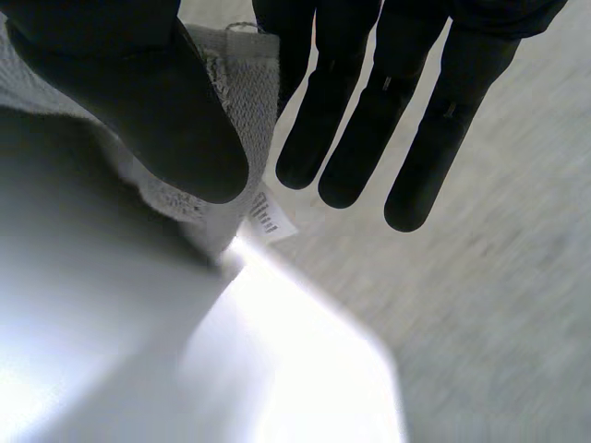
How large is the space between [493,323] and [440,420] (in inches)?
7.13

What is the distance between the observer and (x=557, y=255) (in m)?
0.49

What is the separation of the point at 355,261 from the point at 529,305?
250 mm

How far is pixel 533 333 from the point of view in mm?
512

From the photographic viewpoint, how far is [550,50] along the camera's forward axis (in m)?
0.45

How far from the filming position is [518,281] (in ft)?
1.65

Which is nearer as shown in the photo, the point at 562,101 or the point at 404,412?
the point at 562,101

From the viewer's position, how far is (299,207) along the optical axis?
543mm

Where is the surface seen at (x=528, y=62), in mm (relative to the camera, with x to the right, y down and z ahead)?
(298, -197, 454)

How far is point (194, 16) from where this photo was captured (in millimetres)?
517

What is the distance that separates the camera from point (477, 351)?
0.53 m

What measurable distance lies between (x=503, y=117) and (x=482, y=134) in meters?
0.03

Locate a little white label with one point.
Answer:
(270, 217)

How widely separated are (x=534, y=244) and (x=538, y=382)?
0.21 metres

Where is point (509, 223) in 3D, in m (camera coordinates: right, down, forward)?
(0.296, 0.007, 0.493)

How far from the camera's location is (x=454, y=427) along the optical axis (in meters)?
0.56
